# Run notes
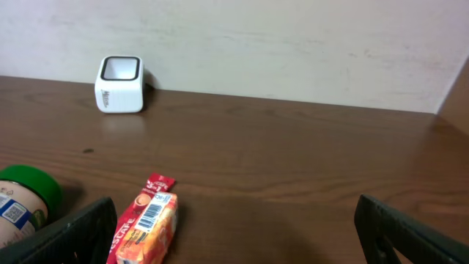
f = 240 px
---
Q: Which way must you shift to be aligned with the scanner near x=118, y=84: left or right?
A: Left.
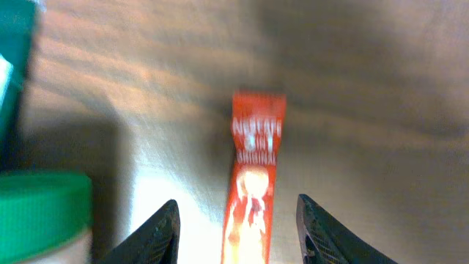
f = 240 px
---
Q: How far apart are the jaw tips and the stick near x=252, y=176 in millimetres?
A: Approx. 47 mm.
